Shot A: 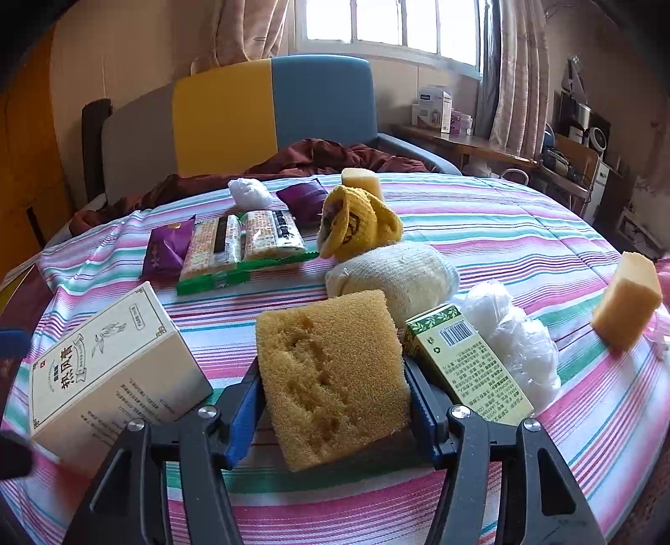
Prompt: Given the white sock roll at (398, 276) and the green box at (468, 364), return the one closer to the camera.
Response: The green box.

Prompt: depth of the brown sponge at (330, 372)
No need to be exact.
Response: 10cm.

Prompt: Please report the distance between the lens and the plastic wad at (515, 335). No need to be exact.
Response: 11cm.

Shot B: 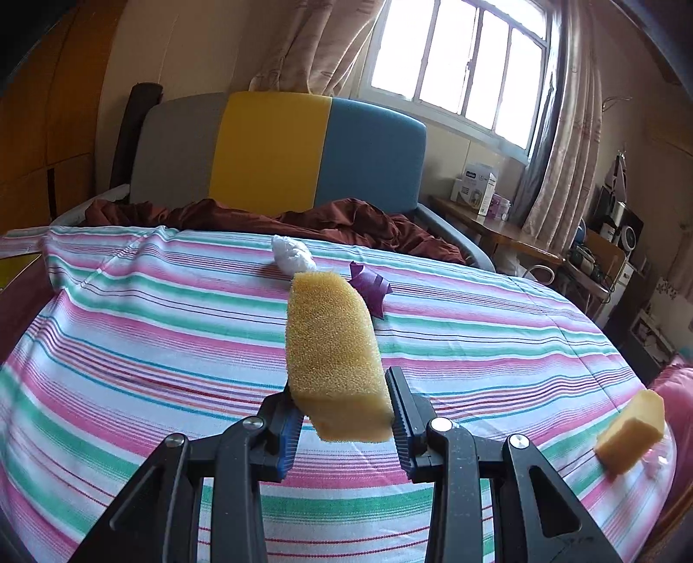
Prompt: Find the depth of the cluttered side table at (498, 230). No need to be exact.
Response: 86cm.

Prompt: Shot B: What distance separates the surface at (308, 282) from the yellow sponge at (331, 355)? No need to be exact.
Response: 4cm.

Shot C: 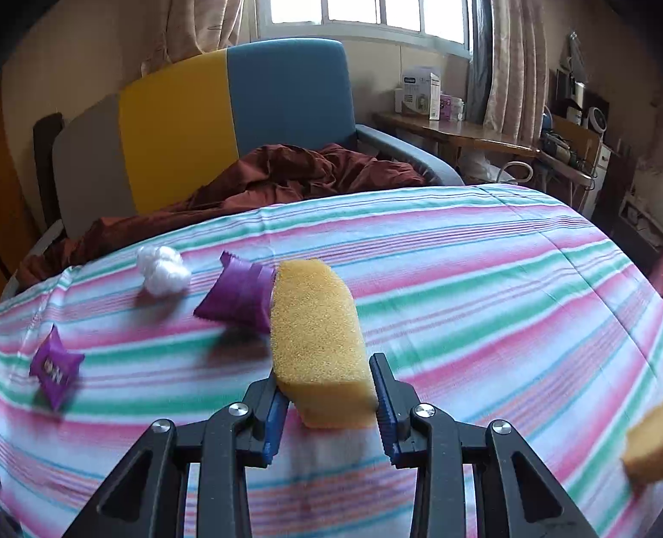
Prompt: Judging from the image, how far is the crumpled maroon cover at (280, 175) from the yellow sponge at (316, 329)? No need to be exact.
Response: 42cm.

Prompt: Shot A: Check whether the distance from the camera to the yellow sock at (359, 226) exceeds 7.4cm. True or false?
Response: True.

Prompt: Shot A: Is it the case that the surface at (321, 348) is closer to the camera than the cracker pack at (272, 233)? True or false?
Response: True.

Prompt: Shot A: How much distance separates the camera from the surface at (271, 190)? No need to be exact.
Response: 36cm.

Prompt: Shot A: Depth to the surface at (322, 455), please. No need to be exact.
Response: 8cm.

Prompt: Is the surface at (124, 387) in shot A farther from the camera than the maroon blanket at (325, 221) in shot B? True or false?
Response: False.

